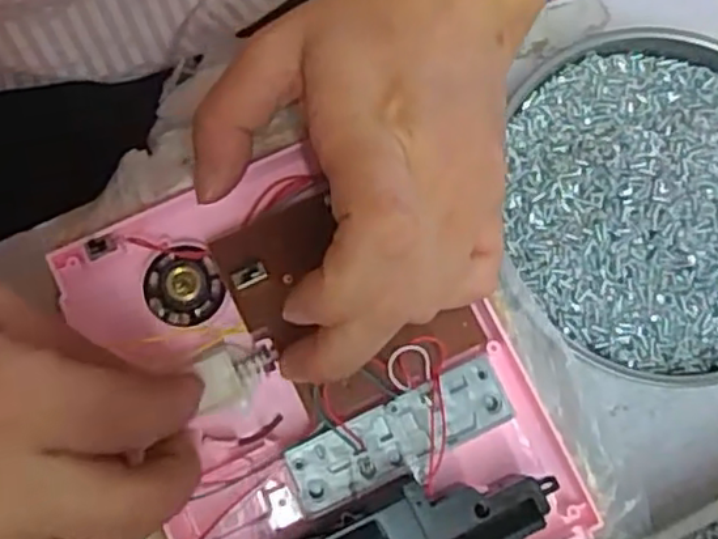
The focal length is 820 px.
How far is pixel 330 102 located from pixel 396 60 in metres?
0.027

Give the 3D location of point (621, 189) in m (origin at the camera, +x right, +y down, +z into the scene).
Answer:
(0.098, -0.030, 0.312)

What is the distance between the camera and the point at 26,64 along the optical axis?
1.002 ft

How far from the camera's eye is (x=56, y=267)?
0.272 m

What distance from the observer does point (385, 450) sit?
10.78 inches

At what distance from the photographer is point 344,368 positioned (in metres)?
0.242

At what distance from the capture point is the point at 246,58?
261 mm

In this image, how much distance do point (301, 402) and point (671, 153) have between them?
0.167m

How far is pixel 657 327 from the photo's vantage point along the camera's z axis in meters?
0.309

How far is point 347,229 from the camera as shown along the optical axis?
214 mm

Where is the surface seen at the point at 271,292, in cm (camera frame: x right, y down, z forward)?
(-3.1, 0.8, 28.2)

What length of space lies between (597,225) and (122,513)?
19.8 cm

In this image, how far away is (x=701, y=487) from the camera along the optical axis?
0.315m

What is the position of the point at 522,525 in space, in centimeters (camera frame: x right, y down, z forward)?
(5.1, 8.1, 26.0)

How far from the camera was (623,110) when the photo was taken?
0.328 m

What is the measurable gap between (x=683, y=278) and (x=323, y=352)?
14.9 cm
